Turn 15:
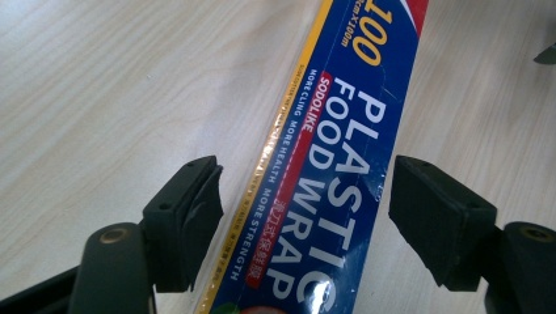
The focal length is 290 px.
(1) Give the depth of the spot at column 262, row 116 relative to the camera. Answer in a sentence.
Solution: The range from the camera to the spot at column 262, row 116 is 16.5 centimeters.
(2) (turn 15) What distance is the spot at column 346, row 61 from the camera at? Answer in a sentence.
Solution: Measured from the camera, the spot at column 346, row 61 is 11.6 centimeters away.
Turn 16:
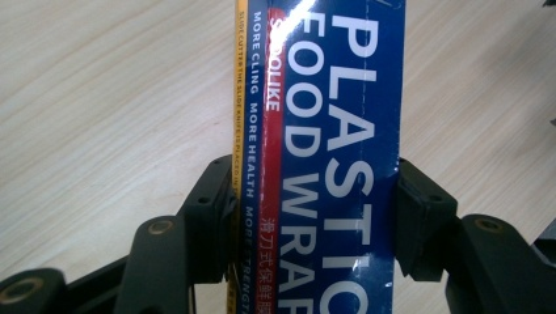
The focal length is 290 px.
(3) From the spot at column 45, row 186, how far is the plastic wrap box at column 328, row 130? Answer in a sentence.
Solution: The vector from the spot at column 45, row 186 to the plastic wrap box at column 328, row 130 has a length of 21.8 centimeters.
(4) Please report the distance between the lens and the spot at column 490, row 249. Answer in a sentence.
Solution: From the lens, the spot at column 490, row 249 is about 6.0 centimeters away.
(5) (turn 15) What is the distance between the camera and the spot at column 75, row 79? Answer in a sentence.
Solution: The estimated depth of the spot at column 75, row 79 from the camera is 15.1 centimeters.
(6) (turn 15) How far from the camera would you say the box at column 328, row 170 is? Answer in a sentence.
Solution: The box at column 328, row 170 has a depth from the camera of 10.3 centimeters.
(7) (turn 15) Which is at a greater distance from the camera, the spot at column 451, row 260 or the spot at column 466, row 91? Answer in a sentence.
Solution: Out of the spot at column 451, row 260 and the spot at column 466, row 91, the one further from the camera is the spot at column 466, row 91.
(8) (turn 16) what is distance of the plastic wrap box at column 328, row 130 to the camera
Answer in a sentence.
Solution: Seen from the camera, the plastic wrap box at column 328, row 130 lies at a depth of 8.2 centimeters.
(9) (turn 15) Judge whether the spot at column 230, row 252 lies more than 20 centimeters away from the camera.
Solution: no
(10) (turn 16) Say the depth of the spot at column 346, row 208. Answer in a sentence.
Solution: The picture puts the spot at column 346, row 208 at a depth of 8.3 centimeters.
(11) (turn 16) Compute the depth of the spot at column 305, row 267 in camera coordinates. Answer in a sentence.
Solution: The distance between the lens and the spot at column 305, row 267 is 8.1 centimeters.
